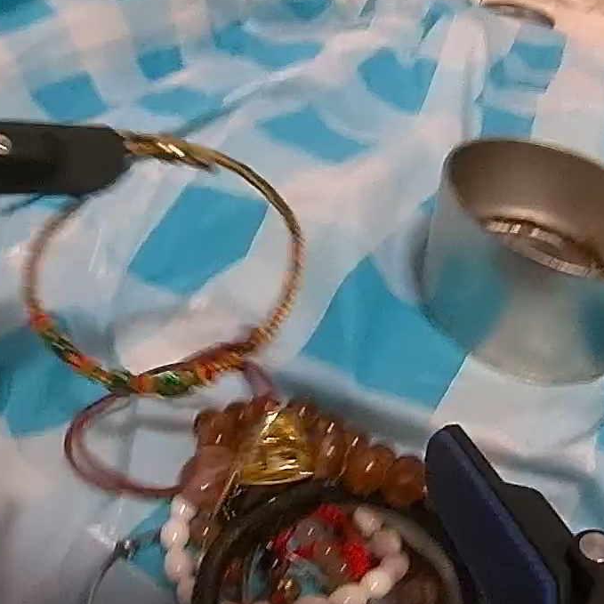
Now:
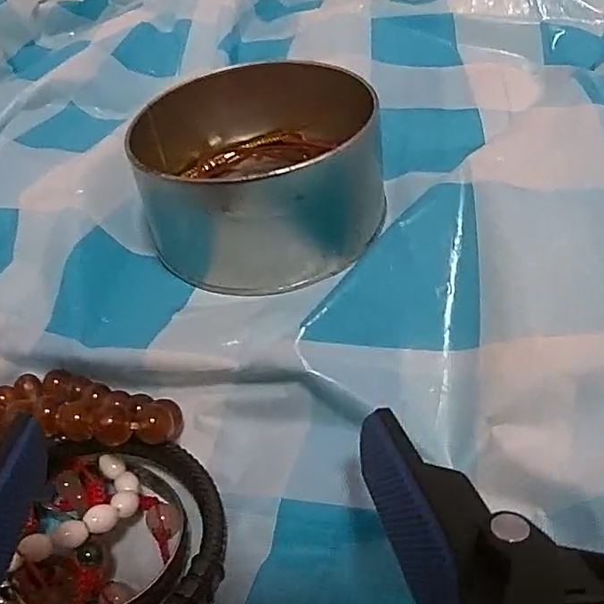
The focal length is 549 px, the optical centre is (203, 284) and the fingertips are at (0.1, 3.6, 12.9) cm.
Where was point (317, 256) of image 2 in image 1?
[585, 359]
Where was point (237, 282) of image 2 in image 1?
[508, 360]
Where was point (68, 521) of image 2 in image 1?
[344, 583]
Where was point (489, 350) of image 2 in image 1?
out of view
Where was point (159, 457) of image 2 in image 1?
[426, 524]
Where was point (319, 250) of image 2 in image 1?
[589, 354]
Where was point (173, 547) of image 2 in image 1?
out of view
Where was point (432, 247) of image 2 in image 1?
out of view
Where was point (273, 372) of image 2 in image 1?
[559, 468]
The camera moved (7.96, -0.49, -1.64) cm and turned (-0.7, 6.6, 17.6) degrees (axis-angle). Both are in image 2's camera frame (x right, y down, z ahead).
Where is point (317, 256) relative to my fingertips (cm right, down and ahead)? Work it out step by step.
In image 1: (585, 359)
Lens distortion: too large to triangulate
Depth by eye ≈ 18.9 cm
Right of the camera = (x − centre x) × depth ÷ focal length = (317 − 203) × 18.9 ÷ 549 = 3.9 cm
Down from the camera = (y − centre y) × depth ÷ focal length = (256 − 284) × 18.9 ÷ 549 = -1.0 cm
From the fingertips = (right, down, depth) − fingertips = (3.9, -1.0, 18.9) − (0.1, 3.6, 12.9) = (3.8, -4.6, 6.0) cm
Between the fingers? no
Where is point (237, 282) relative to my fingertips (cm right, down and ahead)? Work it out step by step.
In image 1: (508, 360)
Lens distortion: too large to triangulate
Depth by eye ≈ 19.7 cm
Right of the camera = (x − centre x) × depth ÷ focal length = (237 − 203) × 19.7 ÷ 549 = 1.2 cm
Down from the camera = (y − centre y) × depth ÷ focal length = (282 − 284) × 19.7 ÷ 549 = -0.1 cm
From the fingertips = (right, down, depth) − fingertips = (1.2, -0.1, 19.7) − (0.1, 3.6, 12.9) = (1.1, -3.7, 6.8) cm
Between the fingers? no
